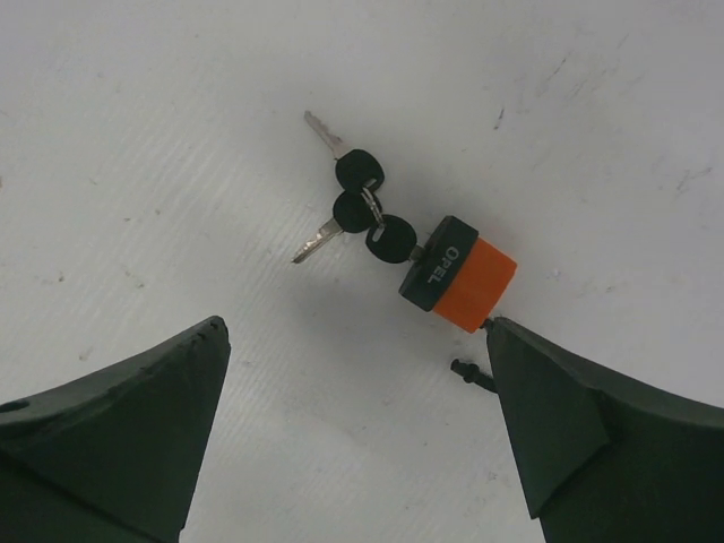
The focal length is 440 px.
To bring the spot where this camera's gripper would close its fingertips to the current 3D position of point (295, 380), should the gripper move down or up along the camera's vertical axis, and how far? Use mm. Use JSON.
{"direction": "down", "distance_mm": 38}

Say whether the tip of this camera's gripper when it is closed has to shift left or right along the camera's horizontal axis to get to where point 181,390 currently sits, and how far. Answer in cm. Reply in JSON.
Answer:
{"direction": "left", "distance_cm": 4.4}

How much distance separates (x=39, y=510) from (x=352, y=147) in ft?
0.637

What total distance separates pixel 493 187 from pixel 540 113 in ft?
0.146

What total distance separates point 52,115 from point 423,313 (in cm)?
21.9

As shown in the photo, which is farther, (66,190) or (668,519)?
(66,190)

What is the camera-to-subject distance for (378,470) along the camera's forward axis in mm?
234

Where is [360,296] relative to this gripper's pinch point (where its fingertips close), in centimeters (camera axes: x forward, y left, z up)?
(8.1, 0.0, 0.6)

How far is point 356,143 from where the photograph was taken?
22.6cm

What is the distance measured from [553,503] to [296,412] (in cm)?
15.6

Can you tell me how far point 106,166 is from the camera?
0.228 m

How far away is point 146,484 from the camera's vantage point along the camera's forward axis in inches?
3.63

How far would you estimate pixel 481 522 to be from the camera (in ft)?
0.771

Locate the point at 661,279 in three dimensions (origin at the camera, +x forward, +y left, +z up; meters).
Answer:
(0.228, -0.156, -0.003)

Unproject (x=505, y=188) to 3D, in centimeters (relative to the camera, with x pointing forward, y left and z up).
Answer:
(22.7, -7.3, 4.4)

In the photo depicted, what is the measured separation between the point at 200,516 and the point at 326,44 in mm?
259

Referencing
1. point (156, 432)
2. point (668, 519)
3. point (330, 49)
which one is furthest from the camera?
point (330, 49)

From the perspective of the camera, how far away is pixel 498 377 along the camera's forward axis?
5.64 inches

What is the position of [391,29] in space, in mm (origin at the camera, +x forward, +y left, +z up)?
(223, -14, 125)

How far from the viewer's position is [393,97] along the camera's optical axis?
22.5cm

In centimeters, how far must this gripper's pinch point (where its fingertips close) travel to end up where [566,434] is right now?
7.3

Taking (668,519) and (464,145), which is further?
(464,145)

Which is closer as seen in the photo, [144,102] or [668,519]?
[668,519]

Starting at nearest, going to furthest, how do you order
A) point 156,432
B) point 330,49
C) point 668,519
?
point 668,519, point 156,432, point 330,49

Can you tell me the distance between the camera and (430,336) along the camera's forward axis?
0.231 m

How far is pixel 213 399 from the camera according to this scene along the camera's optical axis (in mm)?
132

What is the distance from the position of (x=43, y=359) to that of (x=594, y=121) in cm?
31.6
